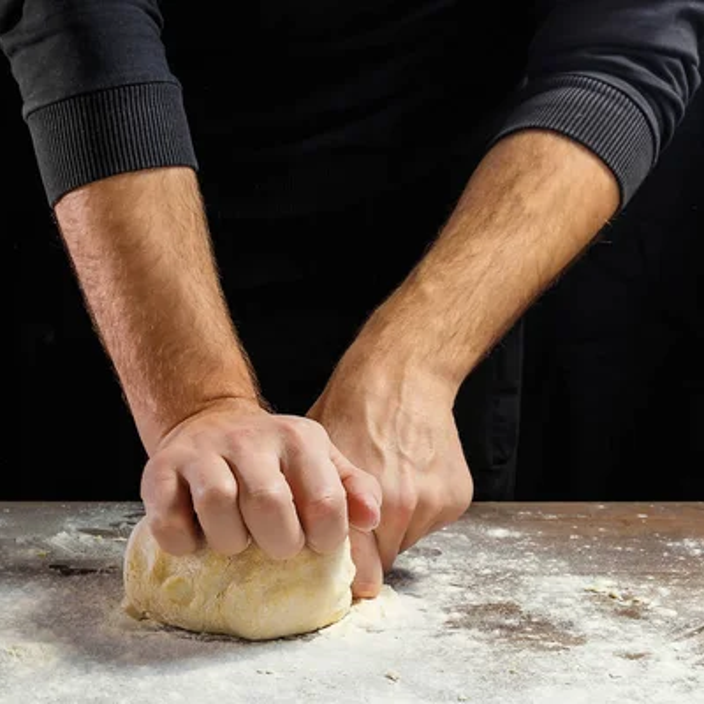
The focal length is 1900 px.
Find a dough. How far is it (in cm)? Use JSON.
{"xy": [236, 588], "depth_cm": 90.3}
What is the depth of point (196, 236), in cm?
102.8
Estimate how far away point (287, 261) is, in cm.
125.6
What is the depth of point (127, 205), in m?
1.026
